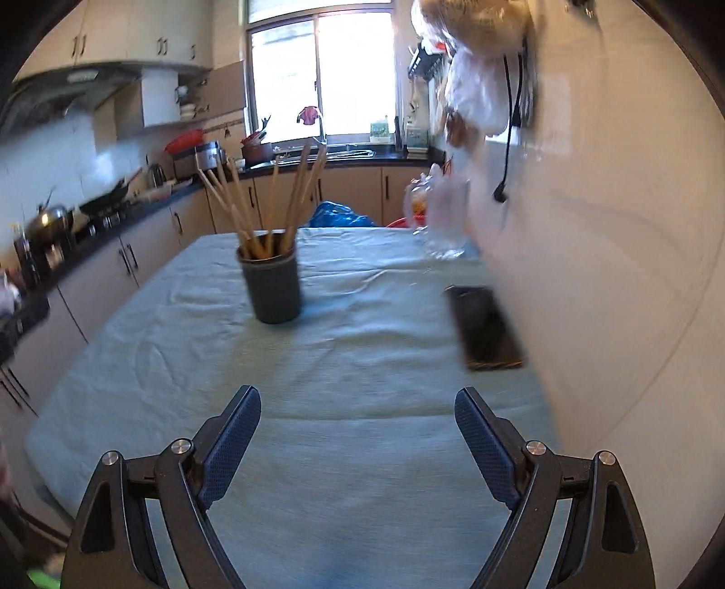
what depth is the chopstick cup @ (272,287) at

33.3cm

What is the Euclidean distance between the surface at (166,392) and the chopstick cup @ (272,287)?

19.0cm

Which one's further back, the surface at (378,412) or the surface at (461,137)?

the surface at (461,137)

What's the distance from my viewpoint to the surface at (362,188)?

140.6cm

